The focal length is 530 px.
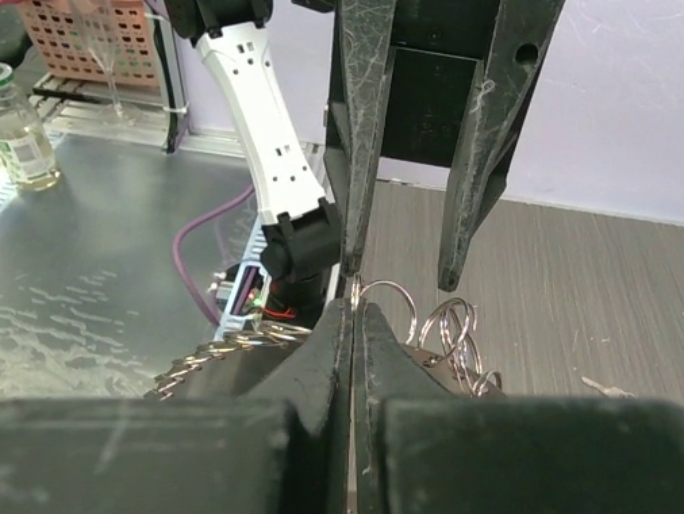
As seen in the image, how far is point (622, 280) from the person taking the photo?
28.42 inches

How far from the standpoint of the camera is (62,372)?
0.576 meters

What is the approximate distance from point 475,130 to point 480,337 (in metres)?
0.508

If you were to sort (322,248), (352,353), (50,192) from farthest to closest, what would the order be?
(50,192), (322,248), (352,353)

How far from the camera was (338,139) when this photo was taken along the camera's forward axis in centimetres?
22.1

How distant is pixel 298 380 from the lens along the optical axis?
0.293 feet

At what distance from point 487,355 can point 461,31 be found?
497 millimetres

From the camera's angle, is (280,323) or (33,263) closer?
(280,323)

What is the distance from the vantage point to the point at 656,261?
29.57 inches

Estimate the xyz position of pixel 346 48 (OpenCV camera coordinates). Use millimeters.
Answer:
(2, -69, 174)

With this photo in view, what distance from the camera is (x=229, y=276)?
680 millimetres

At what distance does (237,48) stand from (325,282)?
280 mm

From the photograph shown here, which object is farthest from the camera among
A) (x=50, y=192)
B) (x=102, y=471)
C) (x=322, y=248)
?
(x=50, y=192)

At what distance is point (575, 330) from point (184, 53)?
0.669 meters

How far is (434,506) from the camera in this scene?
0.031 metres

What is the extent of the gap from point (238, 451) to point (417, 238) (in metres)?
0.726

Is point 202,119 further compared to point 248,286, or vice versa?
point 202,119

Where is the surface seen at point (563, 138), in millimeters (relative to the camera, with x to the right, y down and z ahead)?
(340, -182, 799)

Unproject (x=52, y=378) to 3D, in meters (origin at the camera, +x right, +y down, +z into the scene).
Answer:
(-0.307, 0.128, 0.571)

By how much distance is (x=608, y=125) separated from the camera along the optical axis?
77.0 cm

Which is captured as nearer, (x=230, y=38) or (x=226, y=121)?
(x=230, y=38)

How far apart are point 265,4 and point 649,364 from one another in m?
0.597

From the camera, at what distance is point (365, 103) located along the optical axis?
17.4 cm
